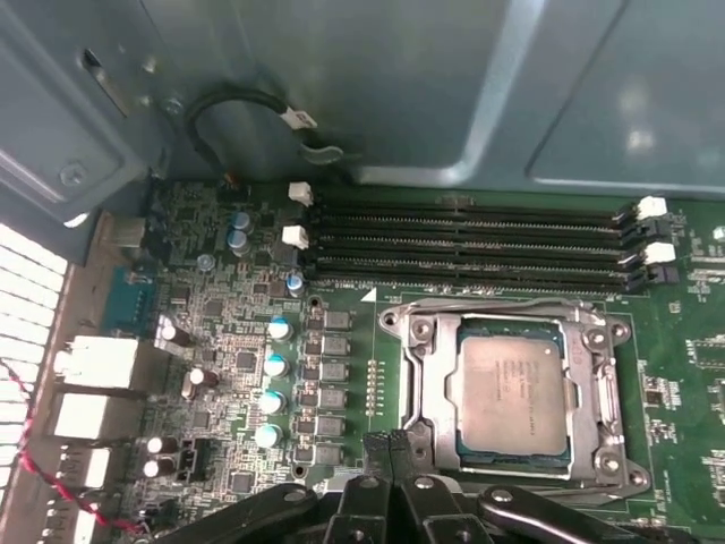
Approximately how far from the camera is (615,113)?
0.156 meters

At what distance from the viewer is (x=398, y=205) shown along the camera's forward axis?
202mm

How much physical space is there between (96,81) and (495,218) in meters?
0.156

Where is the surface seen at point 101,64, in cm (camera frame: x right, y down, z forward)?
(-7.4, -6.1, 12.8)

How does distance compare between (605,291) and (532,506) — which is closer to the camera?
(532,506)

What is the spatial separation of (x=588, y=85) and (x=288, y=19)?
9.7cm

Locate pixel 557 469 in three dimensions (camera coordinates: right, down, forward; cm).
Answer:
(7.2, 7.1, 16.3)

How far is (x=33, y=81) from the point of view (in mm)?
112

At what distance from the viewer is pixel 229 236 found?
194 millimetres

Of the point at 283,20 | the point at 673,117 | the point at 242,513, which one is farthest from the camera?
the point at 673,117

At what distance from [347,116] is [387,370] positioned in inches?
3.94

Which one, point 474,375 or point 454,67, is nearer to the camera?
point 454,67

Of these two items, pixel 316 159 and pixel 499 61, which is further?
pixel 316 159

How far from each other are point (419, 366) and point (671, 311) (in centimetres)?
11.0

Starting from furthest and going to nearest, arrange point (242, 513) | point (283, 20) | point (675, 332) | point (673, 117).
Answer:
1. point (675, 332)
2. point (673, 117)
3. point (283, 20)
4. point (242, 513)

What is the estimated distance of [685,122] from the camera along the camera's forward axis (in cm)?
15.8

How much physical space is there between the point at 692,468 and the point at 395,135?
6.70 inches

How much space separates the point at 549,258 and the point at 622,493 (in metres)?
0.093

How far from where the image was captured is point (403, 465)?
125 mm

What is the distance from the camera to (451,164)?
0.648ft

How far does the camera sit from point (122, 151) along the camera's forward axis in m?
0.146

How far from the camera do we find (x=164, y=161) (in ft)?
0.560

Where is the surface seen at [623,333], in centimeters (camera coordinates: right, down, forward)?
(10.8, 2.3, 18.4)
